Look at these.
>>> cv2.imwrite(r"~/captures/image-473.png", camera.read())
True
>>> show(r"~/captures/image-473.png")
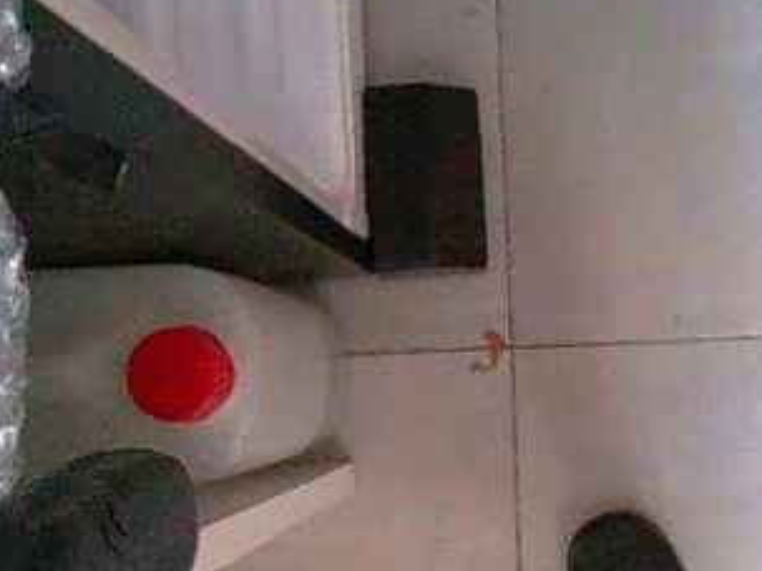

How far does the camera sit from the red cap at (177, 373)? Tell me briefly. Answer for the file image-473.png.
Estimated at 45.9 cm.
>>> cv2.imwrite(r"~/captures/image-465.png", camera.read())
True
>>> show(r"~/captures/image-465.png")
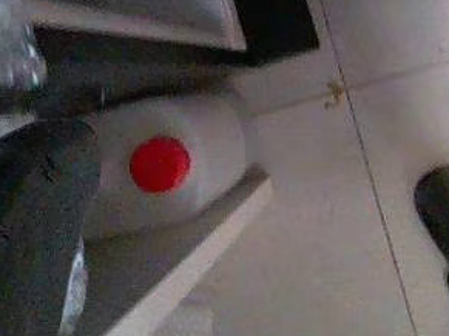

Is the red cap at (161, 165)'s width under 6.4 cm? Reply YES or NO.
YES.
